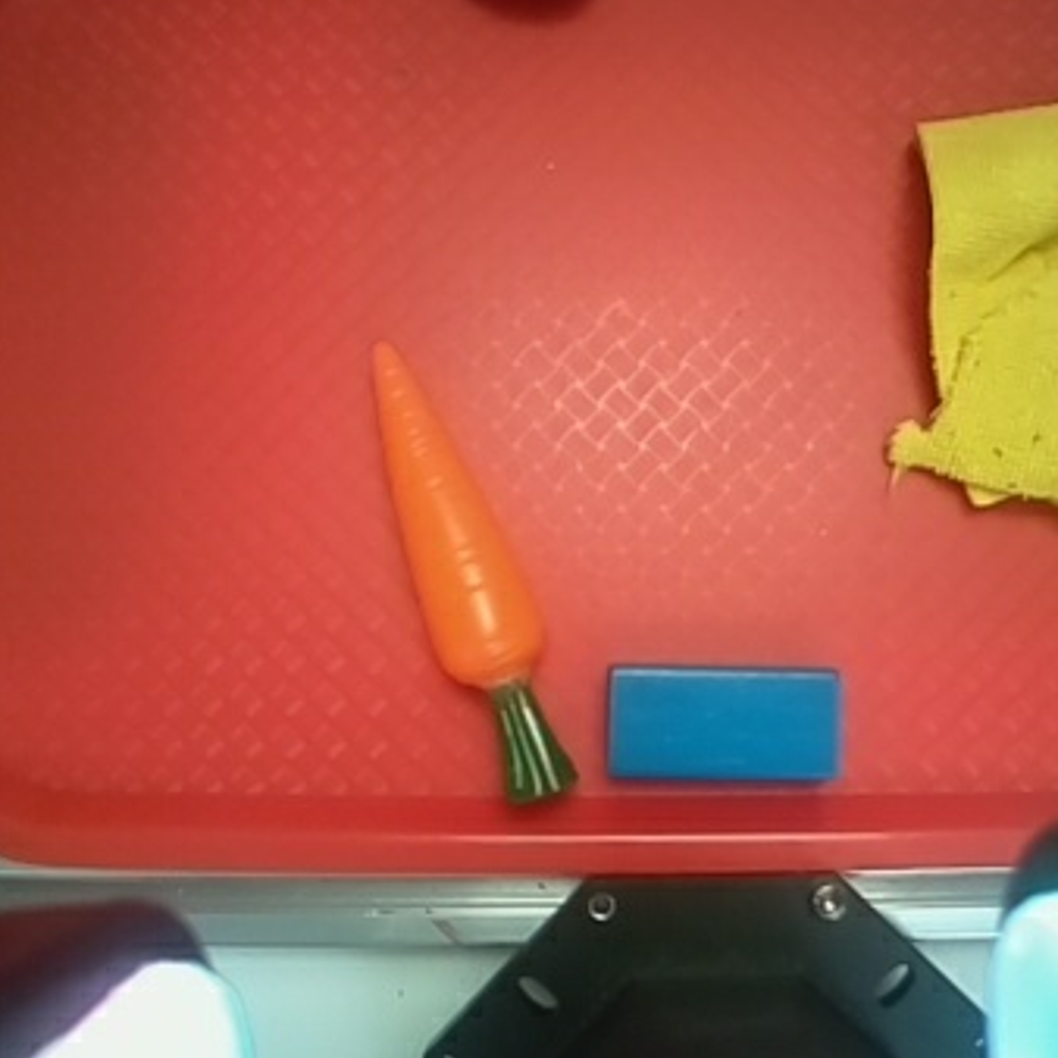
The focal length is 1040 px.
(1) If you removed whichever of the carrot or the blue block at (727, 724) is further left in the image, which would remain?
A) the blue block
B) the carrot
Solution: A
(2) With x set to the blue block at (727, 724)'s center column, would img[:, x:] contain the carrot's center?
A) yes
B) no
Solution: B
